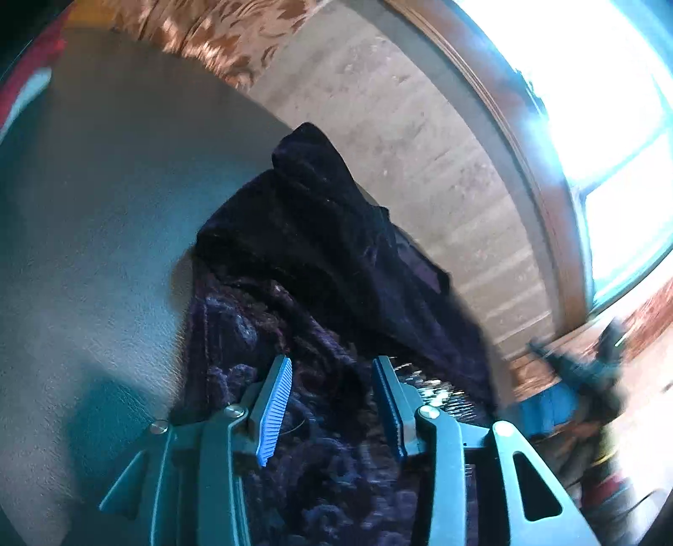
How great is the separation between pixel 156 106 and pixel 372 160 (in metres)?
0.458

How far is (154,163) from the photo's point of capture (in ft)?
0.433

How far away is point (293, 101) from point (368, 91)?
0.160 meters

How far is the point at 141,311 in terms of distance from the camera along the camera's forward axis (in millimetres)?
94

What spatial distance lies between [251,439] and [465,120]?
609mm

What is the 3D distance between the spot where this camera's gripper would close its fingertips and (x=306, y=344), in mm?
17

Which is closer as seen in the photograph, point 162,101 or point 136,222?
point 136,222

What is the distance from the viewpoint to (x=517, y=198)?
1.590ft

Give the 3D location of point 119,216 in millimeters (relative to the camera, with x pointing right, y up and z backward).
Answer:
(-115, 39, -99)

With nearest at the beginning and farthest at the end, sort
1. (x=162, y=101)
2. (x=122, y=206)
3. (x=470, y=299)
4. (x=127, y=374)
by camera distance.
1. (x=127, y=374)
2. (x=122, y=206)
3. (x=162, y=101)
4. (x=470, y=299)

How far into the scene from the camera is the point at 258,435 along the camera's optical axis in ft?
0.212

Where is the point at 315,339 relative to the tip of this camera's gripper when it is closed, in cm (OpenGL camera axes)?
(-0.9, 0.6, -1.0)

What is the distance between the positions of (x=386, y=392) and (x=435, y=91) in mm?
562

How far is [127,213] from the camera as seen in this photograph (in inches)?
4.11

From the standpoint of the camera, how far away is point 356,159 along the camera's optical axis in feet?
1.704

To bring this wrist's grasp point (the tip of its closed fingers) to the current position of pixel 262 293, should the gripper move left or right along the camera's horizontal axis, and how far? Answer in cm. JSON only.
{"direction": "left", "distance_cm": 3.8}

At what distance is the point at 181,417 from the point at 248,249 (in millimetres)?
94

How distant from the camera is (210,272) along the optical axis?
0.428ft

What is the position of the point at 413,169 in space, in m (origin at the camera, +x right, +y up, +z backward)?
(0.183, 0.265, -0.512)

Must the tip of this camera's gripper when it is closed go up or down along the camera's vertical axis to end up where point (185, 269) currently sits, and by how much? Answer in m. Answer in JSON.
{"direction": "up", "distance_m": 0.045}

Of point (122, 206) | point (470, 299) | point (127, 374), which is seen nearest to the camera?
point (127, 374)

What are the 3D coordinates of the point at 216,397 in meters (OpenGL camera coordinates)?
(-0.050, -0.047, -0.095)

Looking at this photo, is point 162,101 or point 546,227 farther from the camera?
point 546,227

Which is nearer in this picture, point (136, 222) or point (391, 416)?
point (391, 416)

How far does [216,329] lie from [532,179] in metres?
0.687

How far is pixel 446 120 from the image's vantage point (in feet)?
1.369

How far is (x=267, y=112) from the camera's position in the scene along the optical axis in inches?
12.30
